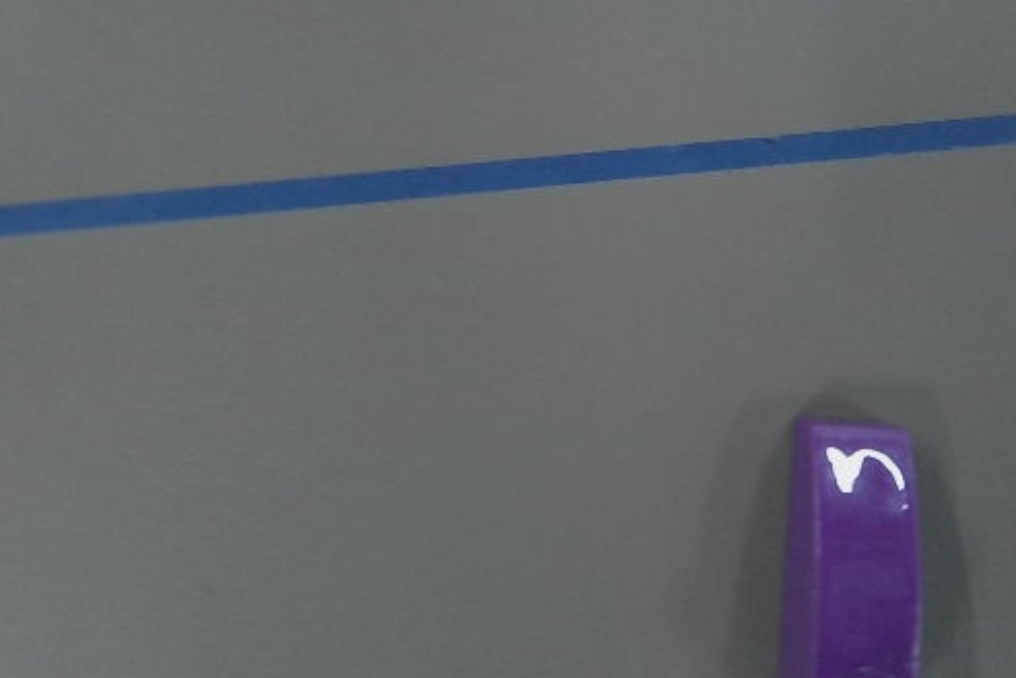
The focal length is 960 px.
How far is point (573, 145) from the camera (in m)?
0.32
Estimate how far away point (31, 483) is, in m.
0.30
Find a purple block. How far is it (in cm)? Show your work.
Pixel: (852, 623)
Endpoints: (786, 572), (920, 572)
Size in pixels = 920 - 786 = 134 px
Actual size ≈ 4.1 cm
Distance from the camera = focal length · actual size / size in pixels = 960 · 4.1 / 134 = 29.4 cm
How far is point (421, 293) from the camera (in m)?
0.31
